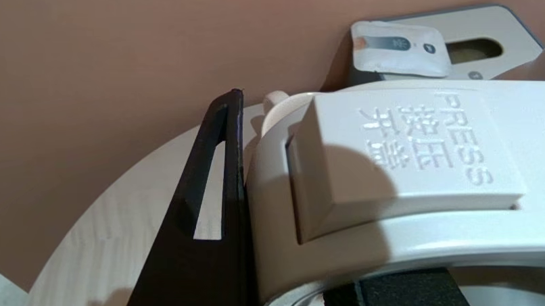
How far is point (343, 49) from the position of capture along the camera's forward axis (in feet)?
1.63

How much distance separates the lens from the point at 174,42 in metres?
0.42

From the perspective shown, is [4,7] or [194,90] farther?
[194,90]

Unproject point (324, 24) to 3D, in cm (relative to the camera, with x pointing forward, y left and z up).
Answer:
(45.8, -5.3, 13.5)

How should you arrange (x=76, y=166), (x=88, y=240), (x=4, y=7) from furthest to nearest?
(x=76, y=166), (x=88, y=240), (x=4, y=7)

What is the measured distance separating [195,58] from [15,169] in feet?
0.85

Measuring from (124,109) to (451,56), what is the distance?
34.3cm

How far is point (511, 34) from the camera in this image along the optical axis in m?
0.45

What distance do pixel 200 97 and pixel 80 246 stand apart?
0.654 feet

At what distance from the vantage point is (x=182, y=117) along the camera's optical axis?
0.51 metres

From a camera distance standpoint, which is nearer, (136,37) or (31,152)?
(136,37)

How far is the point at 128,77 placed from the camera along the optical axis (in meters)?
0.43

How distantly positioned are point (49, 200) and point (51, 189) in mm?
32

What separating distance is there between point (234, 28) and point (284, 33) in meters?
0.06

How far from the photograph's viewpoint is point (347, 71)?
0.53 meters

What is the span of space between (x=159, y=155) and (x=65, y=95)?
4.49 inches

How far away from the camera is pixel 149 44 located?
40.8 cm

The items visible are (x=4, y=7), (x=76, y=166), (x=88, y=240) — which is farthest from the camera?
(x=76, y=166)

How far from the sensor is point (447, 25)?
0.45m

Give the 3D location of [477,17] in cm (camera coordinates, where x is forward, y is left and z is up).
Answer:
(46.1, -21.1, 14.0)

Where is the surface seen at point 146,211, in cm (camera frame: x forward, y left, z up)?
(43.4, 12.6, -5.8)

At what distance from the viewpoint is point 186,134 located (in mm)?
497
